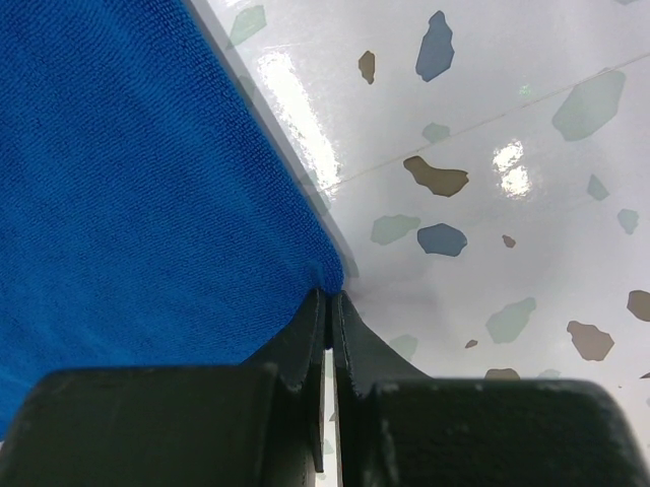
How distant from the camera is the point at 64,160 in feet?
0.455

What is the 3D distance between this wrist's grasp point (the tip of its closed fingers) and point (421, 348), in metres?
0.043

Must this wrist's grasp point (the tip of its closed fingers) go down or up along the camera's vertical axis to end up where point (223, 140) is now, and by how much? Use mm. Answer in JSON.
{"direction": "up", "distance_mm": 52}

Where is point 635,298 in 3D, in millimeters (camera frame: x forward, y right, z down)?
(128, 98, 16)

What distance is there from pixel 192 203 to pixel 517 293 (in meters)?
0.116

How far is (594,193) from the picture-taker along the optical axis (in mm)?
114

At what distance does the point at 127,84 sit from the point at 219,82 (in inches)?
1.20

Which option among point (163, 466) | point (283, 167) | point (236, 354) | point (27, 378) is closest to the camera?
point (163, 466)

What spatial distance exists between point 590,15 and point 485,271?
0.075m

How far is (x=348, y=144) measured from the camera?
12.2 cm

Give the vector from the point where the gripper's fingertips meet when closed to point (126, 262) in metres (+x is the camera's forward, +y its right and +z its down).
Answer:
(0.007, -0.080, -0.013)

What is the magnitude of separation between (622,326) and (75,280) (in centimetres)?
20.8

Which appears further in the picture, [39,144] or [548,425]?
[39,144]

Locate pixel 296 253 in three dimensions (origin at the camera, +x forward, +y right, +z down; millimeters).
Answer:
(139, -13, 1)

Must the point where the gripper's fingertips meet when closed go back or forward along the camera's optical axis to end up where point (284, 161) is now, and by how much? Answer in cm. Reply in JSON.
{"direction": "back", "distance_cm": 2.1}

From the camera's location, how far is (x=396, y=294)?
0.480ft

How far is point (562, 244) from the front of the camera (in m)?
0.124

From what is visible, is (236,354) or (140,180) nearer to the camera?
(140,180)

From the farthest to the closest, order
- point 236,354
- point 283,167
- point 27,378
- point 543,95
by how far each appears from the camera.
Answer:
point 27,378 > point 236,354 > point 283,167 > point 543,95

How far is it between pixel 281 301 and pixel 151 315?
0.059 metres

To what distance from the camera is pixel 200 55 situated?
113mm

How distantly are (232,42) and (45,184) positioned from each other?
9.0 cm

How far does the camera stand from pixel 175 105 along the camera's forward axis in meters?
0.121

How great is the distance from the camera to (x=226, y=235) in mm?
142

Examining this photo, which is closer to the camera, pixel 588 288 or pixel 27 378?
pixel 588 288

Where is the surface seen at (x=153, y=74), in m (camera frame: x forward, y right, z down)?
(0.118, -0.053, -0.052)

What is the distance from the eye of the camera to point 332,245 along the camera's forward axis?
0.136 m
